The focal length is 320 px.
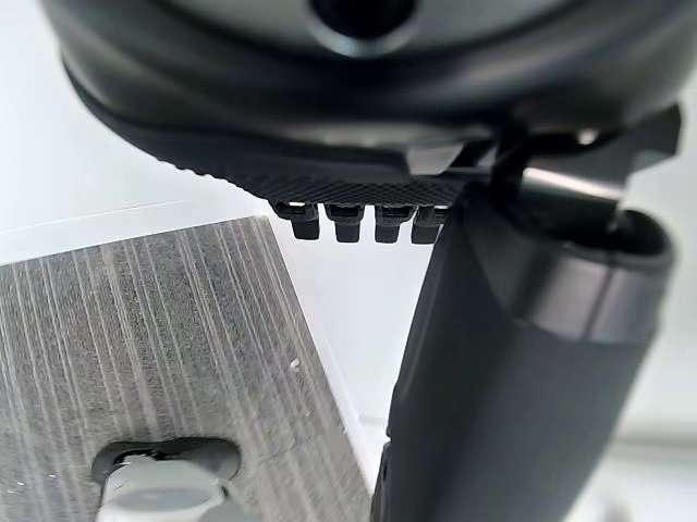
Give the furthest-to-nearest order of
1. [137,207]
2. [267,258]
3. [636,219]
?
[267,258], [137,207], [636,219]

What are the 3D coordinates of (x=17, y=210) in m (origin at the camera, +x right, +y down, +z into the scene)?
(-0.445, -0.086, 0.415)

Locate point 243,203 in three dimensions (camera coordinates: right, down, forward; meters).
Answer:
(-0.216, -0.133, 0.593)

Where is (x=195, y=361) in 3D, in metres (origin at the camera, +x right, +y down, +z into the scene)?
(-0.279, 0.141, 0.546)

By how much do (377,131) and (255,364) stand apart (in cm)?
58.2

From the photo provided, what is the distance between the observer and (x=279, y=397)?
56.9 centimetres

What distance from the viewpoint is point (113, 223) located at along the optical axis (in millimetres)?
514

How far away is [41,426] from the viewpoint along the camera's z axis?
0.463 meters

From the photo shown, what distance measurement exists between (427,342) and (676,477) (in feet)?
0.533

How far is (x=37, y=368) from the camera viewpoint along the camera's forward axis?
48.2cm

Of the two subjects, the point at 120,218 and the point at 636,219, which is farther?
the point at 120,218

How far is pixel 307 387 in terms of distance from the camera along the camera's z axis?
587mm

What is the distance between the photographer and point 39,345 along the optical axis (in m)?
0.491

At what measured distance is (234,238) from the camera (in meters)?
0.626

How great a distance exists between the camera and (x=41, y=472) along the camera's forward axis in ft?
1.469

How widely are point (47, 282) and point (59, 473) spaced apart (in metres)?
0.288

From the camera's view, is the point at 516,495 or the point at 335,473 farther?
the point at 335,473

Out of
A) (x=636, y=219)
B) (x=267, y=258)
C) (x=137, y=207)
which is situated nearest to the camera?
(x=636, y=219)

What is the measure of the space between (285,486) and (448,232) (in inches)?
23.89

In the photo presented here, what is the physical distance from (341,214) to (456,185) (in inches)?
2.35

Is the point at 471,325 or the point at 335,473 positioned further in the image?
the point at 335,473

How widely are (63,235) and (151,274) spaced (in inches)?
5.10

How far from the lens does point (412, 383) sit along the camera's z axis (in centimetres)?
6.7
